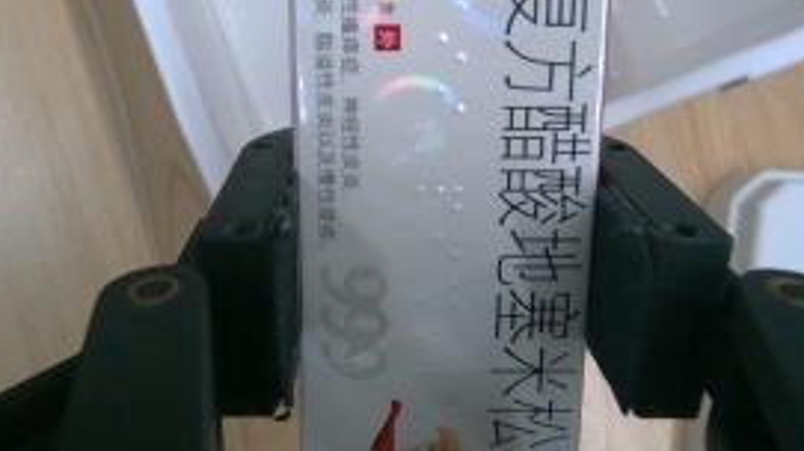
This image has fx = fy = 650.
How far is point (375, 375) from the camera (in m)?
0.085
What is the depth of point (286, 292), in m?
0.078
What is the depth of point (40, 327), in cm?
25.2
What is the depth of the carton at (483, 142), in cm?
8.2
